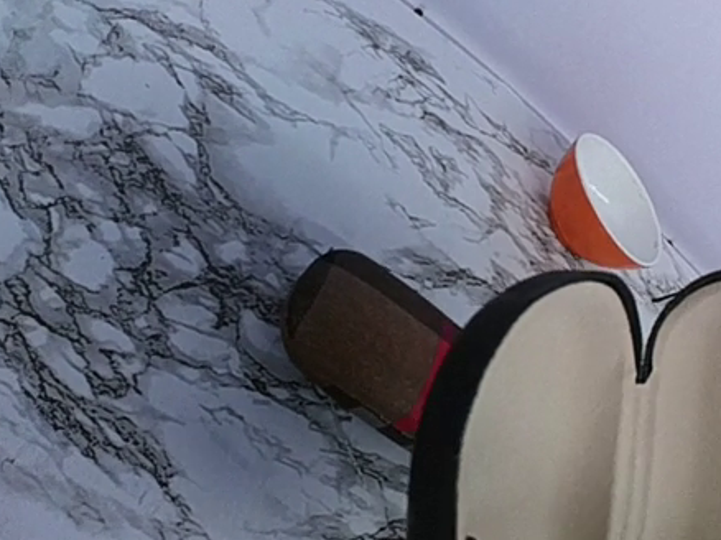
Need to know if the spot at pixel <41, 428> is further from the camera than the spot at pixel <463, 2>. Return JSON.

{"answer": false}

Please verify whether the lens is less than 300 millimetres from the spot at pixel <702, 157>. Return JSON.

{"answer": false}

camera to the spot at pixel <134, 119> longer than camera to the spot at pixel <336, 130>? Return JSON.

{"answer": false}

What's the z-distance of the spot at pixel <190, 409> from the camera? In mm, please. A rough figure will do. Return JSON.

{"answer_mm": 214}

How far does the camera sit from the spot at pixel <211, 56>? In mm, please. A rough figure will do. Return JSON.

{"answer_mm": 293}

